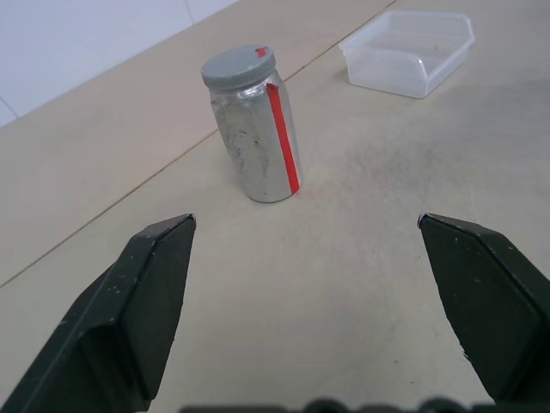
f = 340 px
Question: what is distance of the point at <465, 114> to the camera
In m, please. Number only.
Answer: 0.296

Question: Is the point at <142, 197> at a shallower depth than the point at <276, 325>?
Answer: no

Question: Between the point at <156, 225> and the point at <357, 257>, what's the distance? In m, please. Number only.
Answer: 0.157

